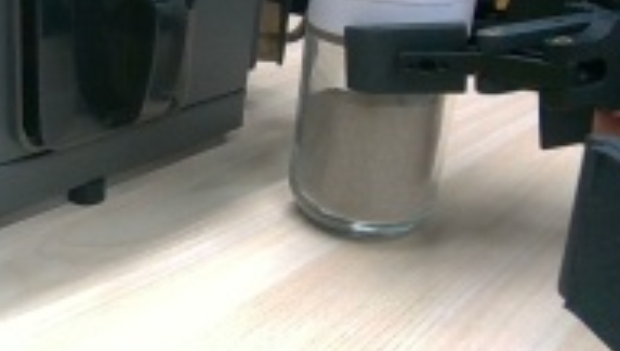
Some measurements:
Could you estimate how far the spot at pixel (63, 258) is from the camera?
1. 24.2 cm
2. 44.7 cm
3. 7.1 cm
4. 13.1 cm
1
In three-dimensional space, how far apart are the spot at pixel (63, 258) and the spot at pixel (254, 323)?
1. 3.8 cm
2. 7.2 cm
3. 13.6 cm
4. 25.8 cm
2
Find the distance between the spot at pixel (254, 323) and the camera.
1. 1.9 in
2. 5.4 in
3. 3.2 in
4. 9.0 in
4
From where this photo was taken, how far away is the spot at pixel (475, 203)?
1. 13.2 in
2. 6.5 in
1
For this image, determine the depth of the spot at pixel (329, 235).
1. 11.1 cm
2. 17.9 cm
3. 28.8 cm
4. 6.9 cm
3
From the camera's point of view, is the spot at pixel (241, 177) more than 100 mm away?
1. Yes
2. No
1
